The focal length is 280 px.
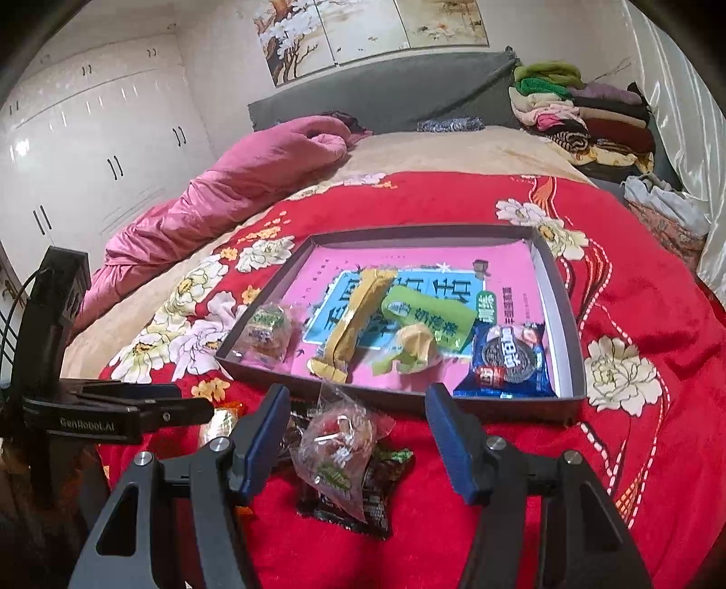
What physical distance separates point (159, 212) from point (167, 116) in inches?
88.81

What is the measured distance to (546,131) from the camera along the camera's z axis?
3.290ft

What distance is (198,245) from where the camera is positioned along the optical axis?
0.673 m

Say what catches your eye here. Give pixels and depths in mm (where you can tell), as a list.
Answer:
- green packet [426,317]: 223 mm
- blue cookie pack [510,358]: 166 mm
- clear-wrapped cake [267,335]
- shallow grey box [565,313]: 183 mm
- pink quilt [236,190]: 693 mm
- long yellow packet [358,322]: 231 mm

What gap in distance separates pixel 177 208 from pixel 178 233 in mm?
105

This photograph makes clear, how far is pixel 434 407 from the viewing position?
104 millimetres

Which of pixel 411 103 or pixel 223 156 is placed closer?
pixel 223 156

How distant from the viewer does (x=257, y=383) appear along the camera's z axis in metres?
0.230

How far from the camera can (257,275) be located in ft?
1.210

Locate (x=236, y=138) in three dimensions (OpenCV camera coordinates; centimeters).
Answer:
(-121.8, -175.8, 213.2)

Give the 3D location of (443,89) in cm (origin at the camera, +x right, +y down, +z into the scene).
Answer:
(57.6, -155.9, 136.9)

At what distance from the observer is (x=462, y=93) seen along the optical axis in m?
1.338

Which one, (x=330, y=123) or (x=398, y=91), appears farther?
(x=398, y=91)

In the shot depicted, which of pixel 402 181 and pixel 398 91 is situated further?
pixel 398 91

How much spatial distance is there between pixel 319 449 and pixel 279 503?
0.077 metres

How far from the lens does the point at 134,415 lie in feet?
0.333

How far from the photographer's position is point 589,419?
129mm

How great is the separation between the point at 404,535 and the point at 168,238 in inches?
32.18
